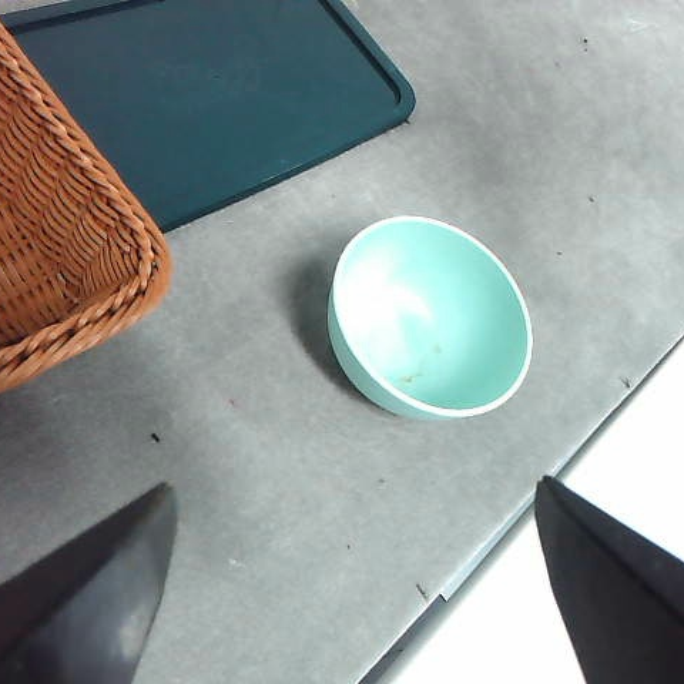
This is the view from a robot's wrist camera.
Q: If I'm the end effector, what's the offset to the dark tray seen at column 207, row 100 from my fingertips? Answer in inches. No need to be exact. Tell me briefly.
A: Estimate: 4 inches left, 3 inches up and 13 inches forward.
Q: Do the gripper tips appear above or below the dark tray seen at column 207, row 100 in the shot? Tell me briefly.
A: In the shot, the gripper tips are below the dark tray seen at column 207, row 100.
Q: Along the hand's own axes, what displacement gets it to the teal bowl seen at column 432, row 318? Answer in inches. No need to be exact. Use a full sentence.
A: Move the gripper 2 inches right, 2 inches down and 11 inches forward.
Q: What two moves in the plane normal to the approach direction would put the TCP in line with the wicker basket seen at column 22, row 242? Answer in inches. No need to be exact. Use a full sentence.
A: Move 7 inches left and 0 inches up to align with the wicker basket.
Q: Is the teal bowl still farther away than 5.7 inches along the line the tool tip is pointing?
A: Yes.
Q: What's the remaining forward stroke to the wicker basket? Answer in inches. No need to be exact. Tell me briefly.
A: It's 9 inches.
